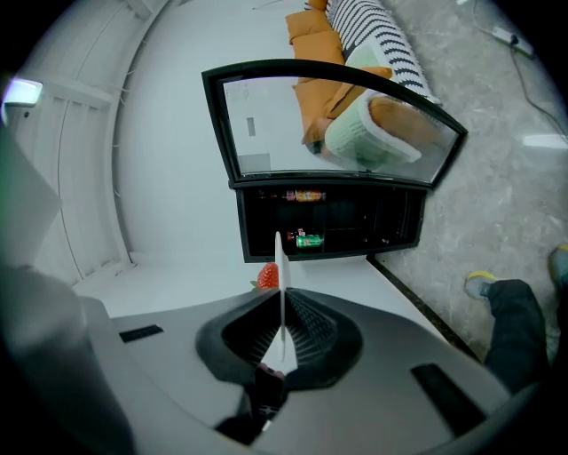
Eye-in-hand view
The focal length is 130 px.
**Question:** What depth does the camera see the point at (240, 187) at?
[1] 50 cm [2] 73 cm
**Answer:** 1

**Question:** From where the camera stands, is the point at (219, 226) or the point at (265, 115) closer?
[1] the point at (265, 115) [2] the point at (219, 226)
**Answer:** 1

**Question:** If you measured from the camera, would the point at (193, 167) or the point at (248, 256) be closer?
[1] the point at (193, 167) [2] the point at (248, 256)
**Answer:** 2

